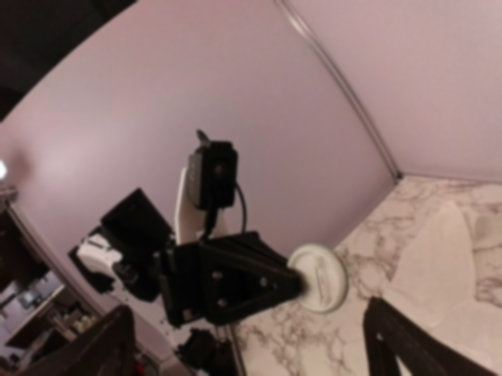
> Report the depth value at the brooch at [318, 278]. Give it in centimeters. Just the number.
14.1
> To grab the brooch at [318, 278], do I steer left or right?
right
